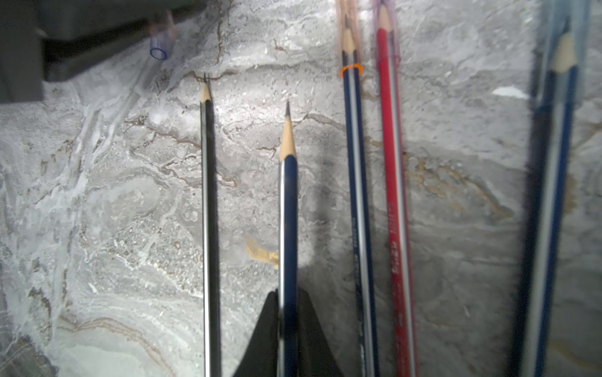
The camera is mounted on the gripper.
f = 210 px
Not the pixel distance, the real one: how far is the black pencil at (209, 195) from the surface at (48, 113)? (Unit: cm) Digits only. 23.4
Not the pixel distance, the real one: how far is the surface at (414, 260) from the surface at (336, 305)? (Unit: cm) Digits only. 3.7
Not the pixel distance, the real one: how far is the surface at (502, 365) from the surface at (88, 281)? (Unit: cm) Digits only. 24.0
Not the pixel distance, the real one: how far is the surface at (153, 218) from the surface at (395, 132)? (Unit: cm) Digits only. 15.1
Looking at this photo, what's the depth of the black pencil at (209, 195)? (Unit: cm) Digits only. 12.2
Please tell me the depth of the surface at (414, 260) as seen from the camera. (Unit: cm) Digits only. 8.3
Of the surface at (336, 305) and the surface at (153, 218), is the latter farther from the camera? yes
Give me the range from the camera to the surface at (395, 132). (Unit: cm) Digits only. 8.6
